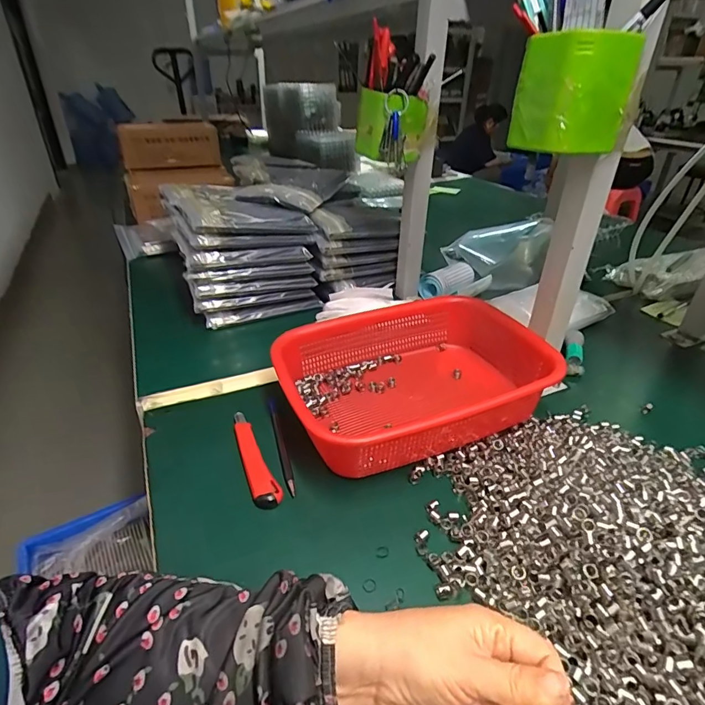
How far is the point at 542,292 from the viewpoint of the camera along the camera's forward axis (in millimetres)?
490

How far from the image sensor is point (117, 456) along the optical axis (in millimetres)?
2058

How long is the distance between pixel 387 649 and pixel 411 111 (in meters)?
0.601

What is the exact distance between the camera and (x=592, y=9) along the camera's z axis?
1.182 ft

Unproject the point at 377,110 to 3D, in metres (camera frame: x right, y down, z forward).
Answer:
(0.033, -0.321, 0.587)

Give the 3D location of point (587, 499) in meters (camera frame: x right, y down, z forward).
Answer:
(0.192, 0.120, 0.362)

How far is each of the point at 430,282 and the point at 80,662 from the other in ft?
2.252

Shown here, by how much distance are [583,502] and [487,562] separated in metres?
0.093

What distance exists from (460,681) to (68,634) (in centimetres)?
21.2

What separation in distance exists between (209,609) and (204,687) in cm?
3.7

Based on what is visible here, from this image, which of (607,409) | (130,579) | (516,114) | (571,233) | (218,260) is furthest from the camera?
(218,260)

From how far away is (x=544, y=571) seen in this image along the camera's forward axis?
1.101ft

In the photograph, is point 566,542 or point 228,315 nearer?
point 566,542

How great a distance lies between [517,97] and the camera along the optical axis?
38.6 centimetres

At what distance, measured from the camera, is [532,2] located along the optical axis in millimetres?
366

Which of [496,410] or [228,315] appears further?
[228,315]

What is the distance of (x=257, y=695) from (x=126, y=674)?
0.074 m

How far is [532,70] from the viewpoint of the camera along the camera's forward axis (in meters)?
0.365

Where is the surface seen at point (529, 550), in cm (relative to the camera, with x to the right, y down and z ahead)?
(13.9, 15.5, 34.8)

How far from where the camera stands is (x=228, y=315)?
70.3 centimetres

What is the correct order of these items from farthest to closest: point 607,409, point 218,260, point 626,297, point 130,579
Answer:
1. point 626,297
2. point 218,260
3. point 607,409
4. point 130,579

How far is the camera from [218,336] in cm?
70.6

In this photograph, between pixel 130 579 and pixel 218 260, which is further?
pixel 218 260
